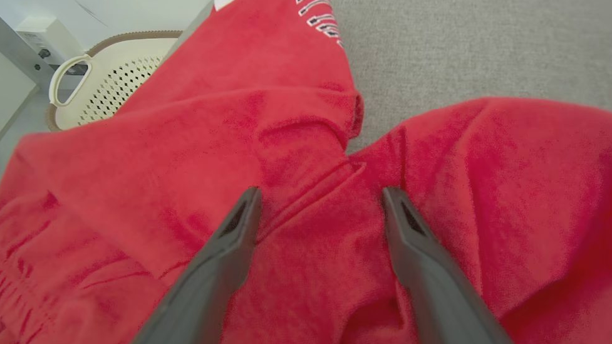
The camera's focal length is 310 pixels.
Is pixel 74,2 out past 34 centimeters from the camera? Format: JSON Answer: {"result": true}
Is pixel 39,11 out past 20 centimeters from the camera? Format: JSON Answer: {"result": true}
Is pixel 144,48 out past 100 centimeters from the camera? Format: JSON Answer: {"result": false}
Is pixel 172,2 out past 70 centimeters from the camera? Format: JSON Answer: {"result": false}
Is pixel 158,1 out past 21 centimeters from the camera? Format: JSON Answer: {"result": true}
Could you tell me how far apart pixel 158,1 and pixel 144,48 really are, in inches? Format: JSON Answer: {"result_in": 2.9}
